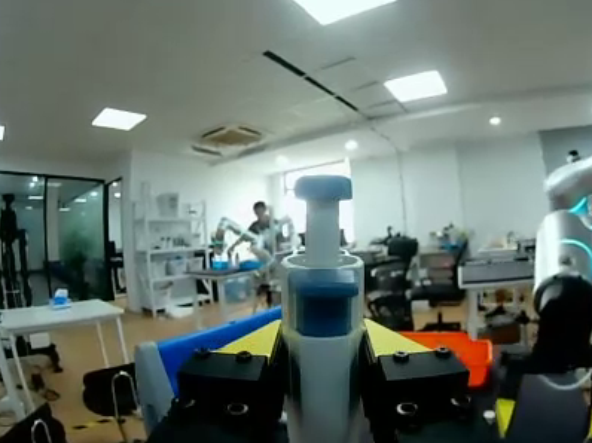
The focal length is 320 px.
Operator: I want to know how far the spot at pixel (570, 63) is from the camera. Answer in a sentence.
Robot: The spot at pixel (570, 63) sits about 6.7 ft away.
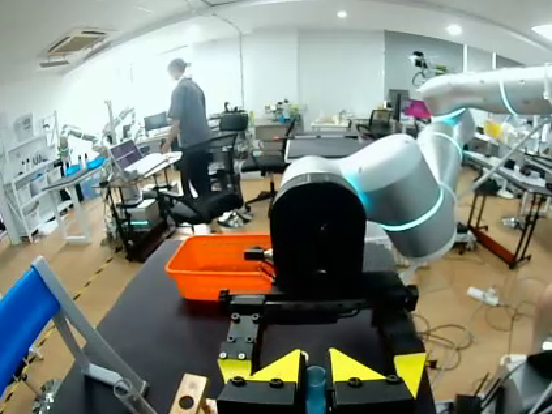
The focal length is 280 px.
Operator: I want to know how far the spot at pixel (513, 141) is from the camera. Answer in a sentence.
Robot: The spot at pixel (513, 141) sits about 9.3 ft away.
